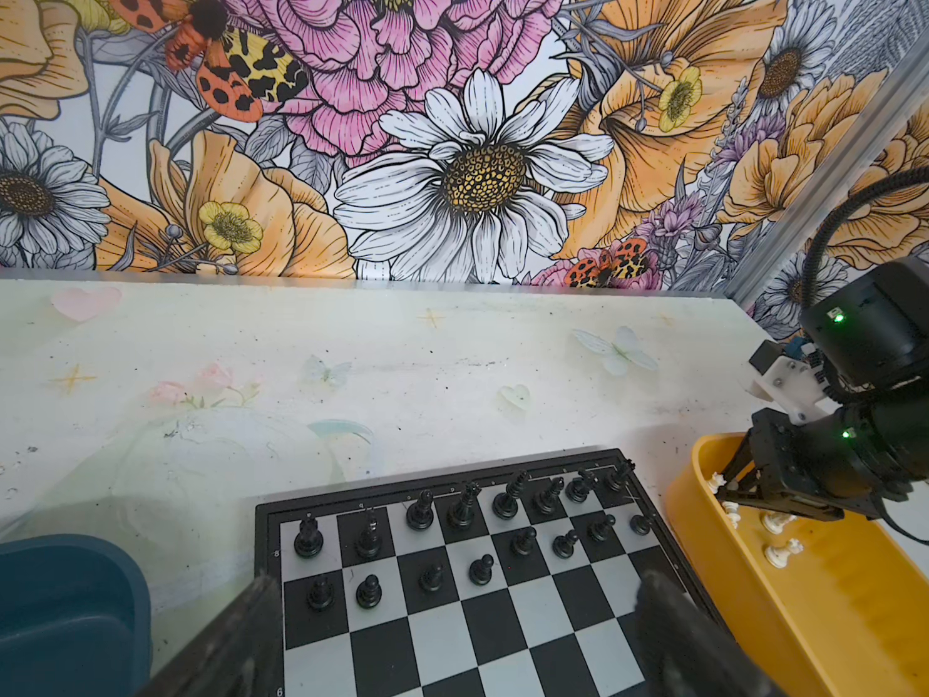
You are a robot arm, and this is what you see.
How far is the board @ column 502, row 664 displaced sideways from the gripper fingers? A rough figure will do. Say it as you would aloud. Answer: Right three centimetres
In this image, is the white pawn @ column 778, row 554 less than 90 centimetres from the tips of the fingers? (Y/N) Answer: Y
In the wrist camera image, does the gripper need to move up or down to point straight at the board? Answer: Down
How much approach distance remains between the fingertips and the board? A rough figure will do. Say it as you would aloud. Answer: Nine centimetres
